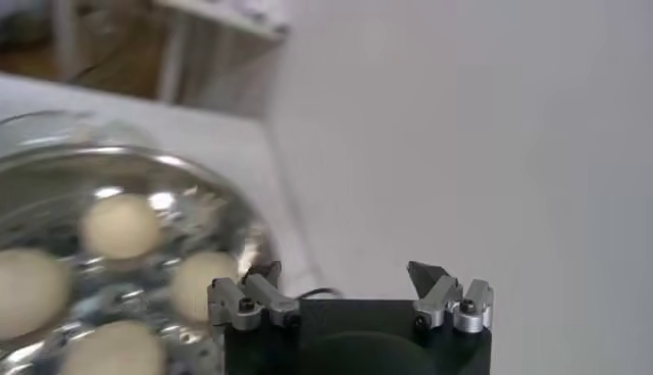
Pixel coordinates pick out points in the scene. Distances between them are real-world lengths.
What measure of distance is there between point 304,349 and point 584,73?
327 millimetres

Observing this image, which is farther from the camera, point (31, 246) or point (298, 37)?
point (298, 37)

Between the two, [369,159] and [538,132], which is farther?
[369,159]

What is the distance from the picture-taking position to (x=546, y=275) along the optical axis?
0.999 ft

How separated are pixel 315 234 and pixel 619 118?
1.641 feet

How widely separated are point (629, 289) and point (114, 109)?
847 mm

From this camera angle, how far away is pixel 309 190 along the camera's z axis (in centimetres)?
69.7

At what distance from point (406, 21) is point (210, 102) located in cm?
112.0

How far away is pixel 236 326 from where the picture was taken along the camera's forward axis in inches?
5.44

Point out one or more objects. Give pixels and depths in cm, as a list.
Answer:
- steamer (219, 200): 39.3 cm

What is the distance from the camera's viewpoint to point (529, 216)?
32.1cm

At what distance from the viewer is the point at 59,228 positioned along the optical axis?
35.5 cm

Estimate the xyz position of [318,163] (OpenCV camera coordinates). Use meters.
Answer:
(-0.023, -0.051, 0.672)

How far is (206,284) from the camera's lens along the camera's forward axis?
0.34m

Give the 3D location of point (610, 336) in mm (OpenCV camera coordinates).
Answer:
(221, 116, 261)

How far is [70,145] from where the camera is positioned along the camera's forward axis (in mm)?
348

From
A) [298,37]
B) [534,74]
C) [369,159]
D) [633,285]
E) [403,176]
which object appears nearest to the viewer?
[633,285]

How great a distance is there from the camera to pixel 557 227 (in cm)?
29.9
